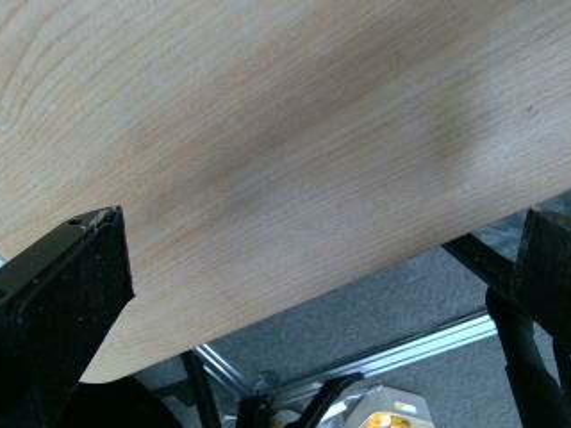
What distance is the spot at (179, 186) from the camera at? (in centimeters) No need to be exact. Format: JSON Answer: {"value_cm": 12}
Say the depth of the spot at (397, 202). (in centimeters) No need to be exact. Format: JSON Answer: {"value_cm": 12}
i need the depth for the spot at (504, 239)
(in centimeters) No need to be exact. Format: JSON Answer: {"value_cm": 21}
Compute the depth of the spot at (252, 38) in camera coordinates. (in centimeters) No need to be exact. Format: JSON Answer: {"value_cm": 10}
